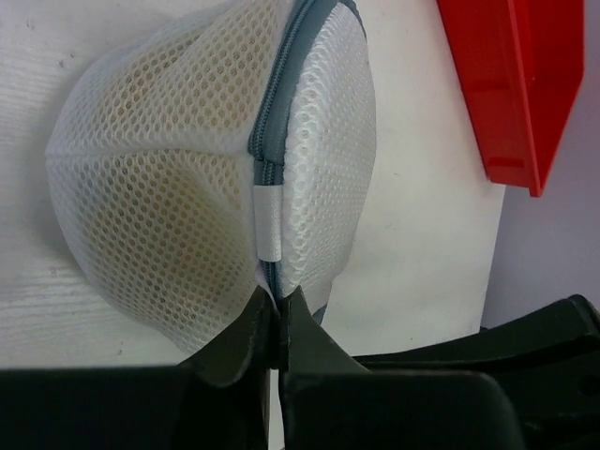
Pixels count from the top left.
<question>is the surface at 329,211 further away than 9 in from cam</question>
<answer>Nope</answer>
<question>Along the optical axis, what's the offset from the surface at 97,141 to the surface at 418,313? Answer in a sentence.</question>
<answer>The range offset of the surface at 418,313 beyond the surface at 97,141 is 14.5 in.</answer>
<question>which one closer to camera, the surface at 89,214 or the surface at 376,338? Answer in a sentence.</question>
<answer>Of the surface at 89,214 and the surface at 376,338, nearest the camera position is the surface at 89,214.</answer>
<question>Tell me which of the surface at 252,236 and the surface at 432,230 sits nearer to the lens. Answer in a sentence.</question>
<answer>From the camera's viewpoint, the closer of the surface at 252,236 and the surface at 432,230 is the surface at 252,236.</answer>
<question>Distance of the surface at 376,338 relative to the surface at 418,313? Answer in a sentence.</question>
<answer>As the crow flies, the surface at 418,313 to the surface at 376,338 is 4.0 in.</answer>
<question>Could you tell me how far apart the surface at 97,141 and the surface at 432,230 really are? Answer in a sentence.</question>
<answer>A straight line from the surface at 97,141 to the surface at 432,230 would be 17.0 in long.</answer>
